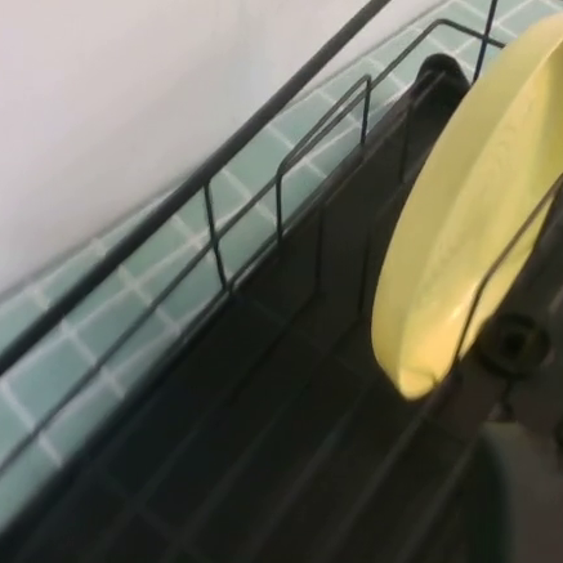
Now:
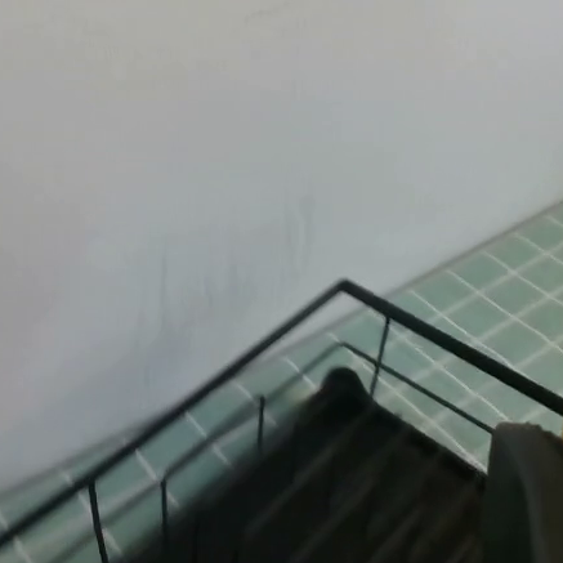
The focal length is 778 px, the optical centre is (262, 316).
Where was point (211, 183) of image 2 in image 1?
out of view
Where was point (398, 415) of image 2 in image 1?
hidden
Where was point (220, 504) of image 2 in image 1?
[324, 213]
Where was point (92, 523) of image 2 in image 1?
[195, 248]
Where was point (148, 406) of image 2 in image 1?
[230, 126]
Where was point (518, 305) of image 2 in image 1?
out of view
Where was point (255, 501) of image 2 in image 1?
[361, 206]
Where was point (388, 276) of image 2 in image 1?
out of view
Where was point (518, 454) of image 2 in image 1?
on the gripper
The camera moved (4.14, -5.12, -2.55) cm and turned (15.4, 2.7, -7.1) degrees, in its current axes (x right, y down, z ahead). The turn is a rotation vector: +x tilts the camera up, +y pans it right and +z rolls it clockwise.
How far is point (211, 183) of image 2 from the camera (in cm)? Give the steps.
In image 1: out of view, so can't triangulate
Depth by eye ≈ 45.3 cm
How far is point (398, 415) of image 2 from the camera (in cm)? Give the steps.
In image 1: hidden, so can't triangulate
Depth by eye ≈ 55.5 cm
